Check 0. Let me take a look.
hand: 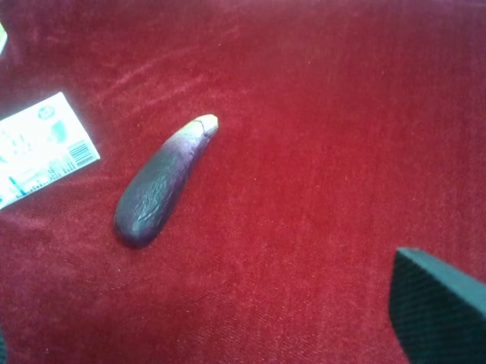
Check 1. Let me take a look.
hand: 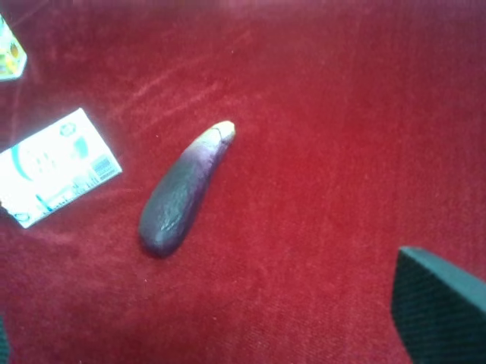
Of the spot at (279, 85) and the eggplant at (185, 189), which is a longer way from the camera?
the spot at (279, 85)
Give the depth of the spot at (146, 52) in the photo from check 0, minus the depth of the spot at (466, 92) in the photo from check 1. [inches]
3.2 inches
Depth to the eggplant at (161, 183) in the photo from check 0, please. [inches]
15.6 inches
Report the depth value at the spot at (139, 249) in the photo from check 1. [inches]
16.7 inches
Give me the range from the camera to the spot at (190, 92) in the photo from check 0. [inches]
20.3 inches
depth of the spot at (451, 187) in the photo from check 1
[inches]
16.4 inches
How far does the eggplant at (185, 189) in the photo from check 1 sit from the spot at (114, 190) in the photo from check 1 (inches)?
4.0 inches
